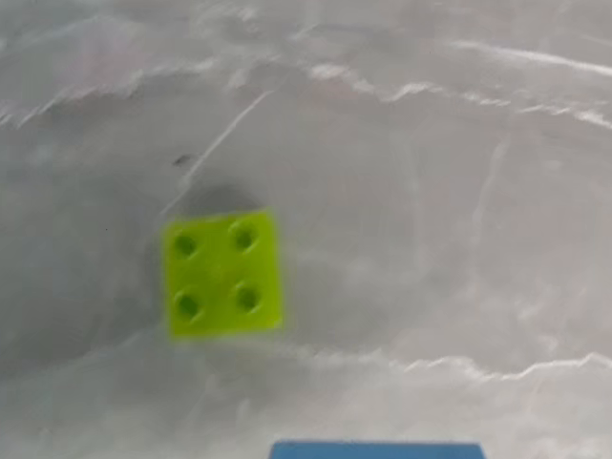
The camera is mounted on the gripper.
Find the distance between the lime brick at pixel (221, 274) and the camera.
Estimated at 18.5 centimeters.
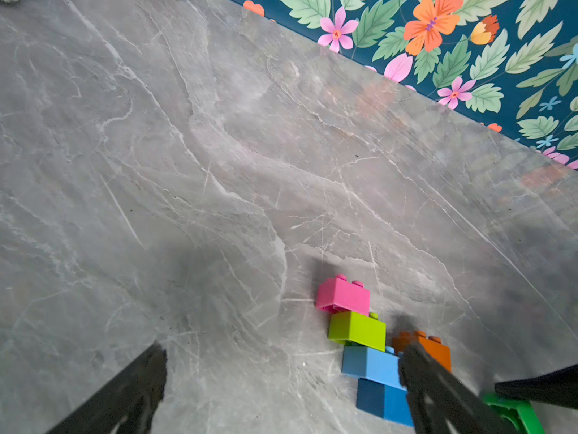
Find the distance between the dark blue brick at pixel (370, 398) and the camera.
Estimated at 17.9 centimeters.
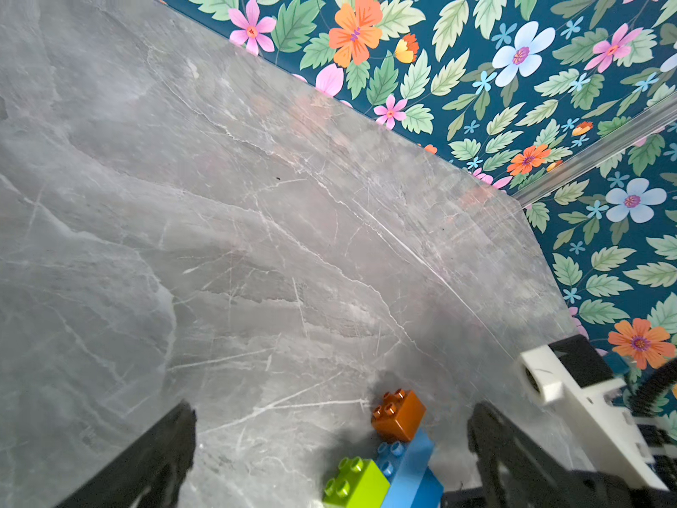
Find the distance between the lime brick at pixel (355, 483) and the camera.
Estimated at 18.0 centimeters.
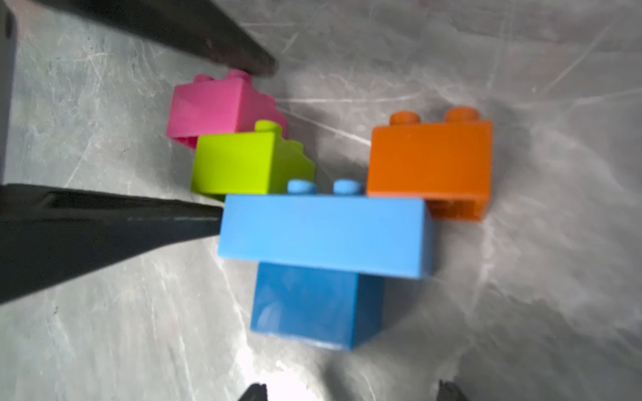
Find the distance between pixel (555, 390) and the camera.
Estimated at 8.1 centimeters.
